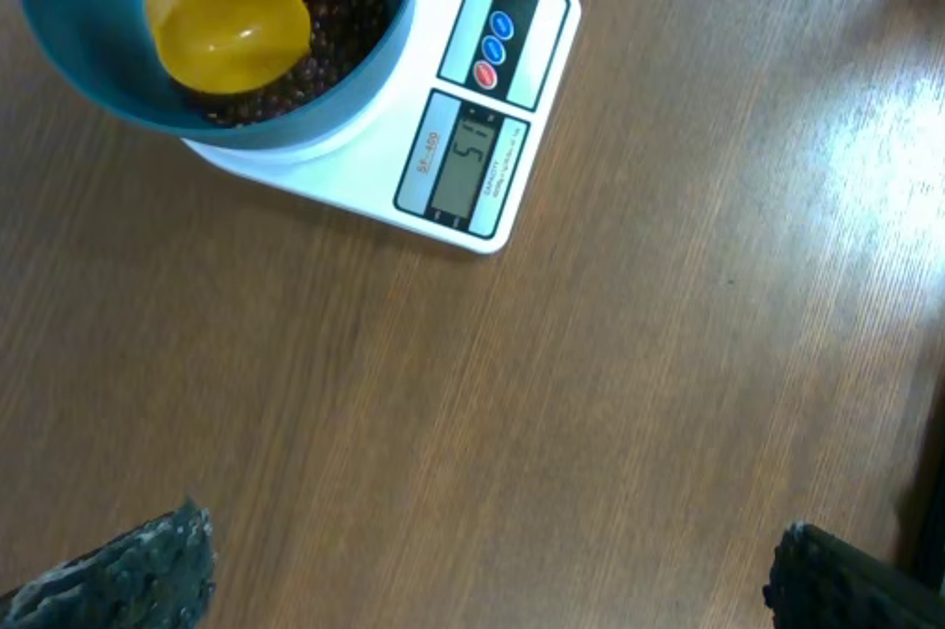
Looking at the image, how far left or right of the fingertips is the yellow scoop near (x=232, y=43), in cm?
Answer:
left: 12.5 cm
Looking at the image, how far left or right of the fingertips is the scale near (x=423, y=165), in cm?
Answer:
left: 4.2 cm
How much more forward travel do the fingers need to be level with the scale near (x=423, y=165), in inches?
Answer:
about 10.1 in
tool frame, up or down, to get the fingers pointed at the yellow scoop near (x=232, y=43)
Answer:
up
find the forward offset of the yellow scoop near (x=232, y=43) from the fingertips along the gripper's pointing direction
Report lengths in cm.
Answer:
about 23.9 cm
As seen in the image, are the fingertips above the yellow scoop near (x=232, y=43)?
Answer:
no
